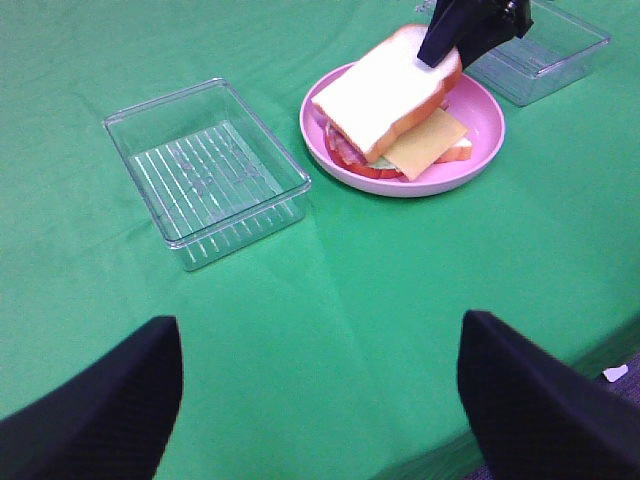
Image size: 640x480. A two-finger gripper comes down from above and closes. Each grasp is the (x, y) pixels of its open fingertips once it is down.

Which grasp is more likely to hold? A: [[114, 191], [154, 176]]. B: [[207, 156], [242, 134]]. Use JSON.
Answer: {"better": "A", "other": "too_narrow"}

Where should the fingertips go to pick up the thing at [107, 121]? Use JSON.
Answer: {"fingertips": [[240, 150], [275, 130]]}

